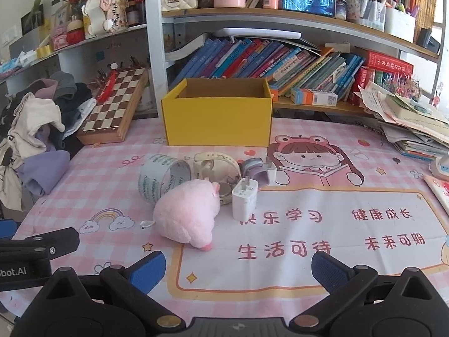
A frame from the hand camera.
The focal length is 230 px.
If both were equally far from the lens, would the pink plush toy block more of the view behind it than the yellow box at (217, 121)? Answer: no
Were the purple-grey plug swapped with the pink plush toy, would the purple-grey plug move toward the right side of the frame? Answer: no
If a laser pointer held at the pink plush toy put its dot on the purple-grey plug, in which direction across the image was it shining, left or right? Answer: right
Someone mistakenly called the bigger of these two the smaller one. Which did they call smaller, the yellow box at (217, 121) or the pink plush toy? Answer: the yellow box
